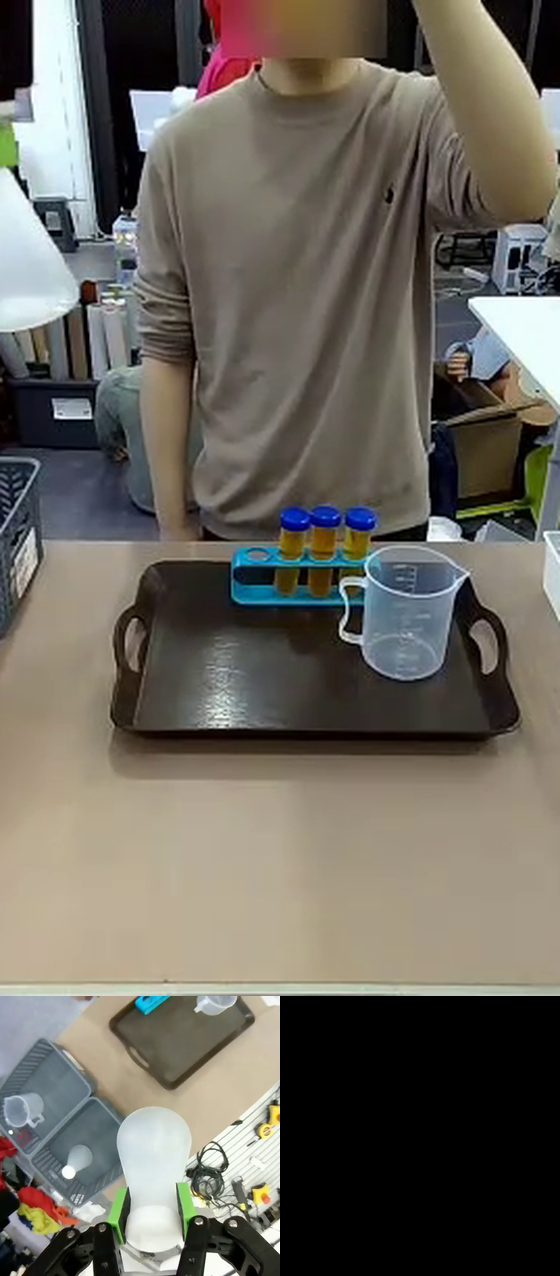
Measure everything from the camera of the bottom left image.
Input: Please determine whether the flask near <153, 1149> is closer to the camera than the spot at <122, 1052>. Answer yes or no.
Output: yes
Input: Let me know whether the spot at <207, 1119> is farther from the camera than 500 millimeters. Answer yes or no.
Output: yes
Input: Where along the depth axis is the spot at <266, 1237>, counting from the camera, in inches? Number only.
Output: 33.6
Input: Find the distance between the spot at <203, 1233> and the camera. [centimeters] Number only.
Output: 9.3
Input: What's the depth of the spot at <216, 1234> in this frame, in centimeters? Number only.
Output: 9.6
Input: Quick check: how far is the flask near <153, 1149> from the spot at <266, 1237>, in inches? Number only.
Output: 41.6
